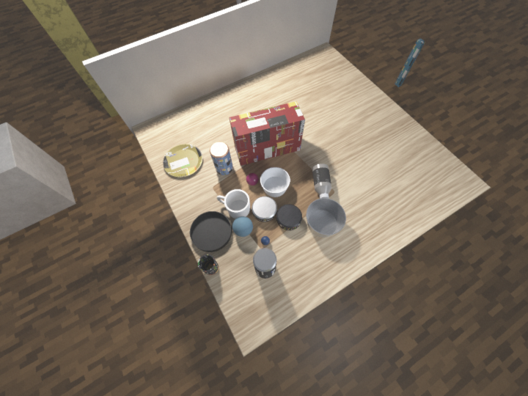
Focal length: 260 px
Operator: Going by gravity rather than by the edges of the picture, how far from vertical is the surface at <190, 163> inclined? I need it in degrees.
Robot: roughly 90 degrees
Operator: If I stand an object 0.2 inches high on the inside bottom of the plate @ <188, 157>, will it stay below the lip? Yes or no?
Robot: yes
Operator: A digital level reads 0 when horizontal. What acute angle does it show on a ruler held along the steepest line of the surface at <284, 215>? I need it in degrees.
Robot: roughly 0 degrees
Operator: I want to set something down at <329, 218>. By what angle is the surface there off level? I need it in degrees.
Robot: roughly 1 degree
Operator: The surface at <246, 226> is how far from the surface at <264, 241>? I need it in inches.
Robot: roughly 3.1 inches
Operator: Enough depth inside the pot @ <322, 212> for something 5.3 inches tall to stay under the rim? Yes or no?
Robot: no
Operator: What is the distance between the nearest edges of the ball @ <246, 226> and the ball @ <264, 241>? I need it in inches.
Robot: roughly 1.5 inches
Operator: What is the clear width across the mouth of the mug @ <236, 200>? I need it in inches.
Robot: roughly 2.9 inches
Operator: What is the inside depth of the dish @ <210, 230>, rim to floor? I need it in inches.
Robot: roughly 0.8 inches
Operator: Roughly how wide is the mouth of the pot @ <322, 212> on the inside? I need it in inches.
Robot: roughly 4.8 inches
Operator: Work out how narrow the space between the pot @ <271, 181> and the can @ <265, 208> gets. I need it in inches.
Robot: roughly 0.5 inches
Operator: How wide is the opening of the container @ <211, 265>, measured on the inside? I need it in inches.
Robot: roughly 1.8 inches
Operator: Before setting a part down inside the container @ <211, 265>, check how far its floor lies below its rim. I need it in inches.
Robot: roughly 2.8 inches
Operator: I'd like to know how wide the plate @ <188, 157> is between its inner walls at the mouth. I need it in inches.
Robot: roughly 5.7 inches
